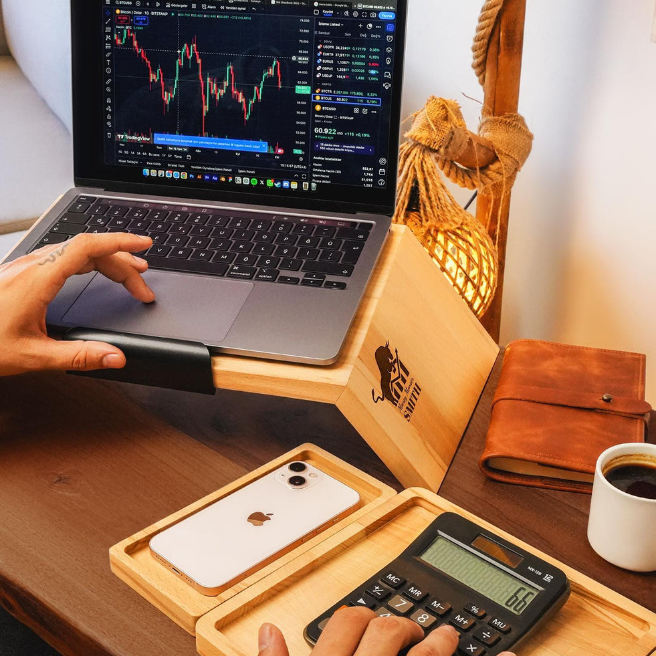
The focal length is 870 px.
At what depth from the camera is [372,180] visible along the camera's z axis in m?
0.92

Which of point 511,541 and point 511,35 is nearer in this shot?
point 511,541

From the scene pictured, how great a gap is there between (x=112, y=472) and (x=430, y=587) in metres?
0.33

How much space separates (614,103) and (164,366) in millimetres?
781

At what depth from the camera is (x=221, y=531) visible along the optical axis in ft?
2.36

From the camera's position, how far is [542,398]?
2.72 ft

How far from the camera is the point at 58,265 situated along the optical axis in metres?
0.79

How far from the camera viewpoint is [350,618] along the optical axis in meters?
0.59

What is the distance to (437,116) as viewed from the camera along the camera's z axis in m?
1.12

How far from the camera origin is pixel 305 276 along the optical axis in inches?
33.2

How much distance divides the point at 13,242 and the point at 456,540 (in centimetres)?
120

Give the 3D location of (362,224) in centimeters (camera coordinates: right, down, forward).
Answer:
(4, -11, 91)

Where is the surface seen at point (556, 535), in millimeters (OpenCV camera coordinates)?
(193, 175, 741)

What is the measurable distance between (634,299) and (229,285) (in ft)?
2.33

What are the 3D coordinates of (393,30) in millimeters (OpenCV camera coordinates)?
(65, -298, 877)

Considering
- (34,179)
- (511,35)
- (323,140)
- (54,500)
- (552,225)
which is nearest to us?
(54,500)

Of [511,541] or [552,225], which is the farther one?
[552,225]

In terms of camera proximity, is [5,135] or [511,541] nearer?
[511,541]

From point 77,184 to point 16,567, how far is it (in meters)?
0.47

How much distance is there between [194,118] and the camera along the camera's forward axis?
0.95 metres

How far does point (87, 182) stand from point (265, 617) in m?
0.57

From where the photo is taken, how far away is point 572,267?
138 centimetres

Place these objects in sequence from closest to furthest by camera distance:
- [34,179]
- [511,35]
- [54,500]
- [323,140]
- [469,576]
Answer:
1. [469,576]
2. [54,500]
3. [323,140]
4. [511,35]
5. [34,179]
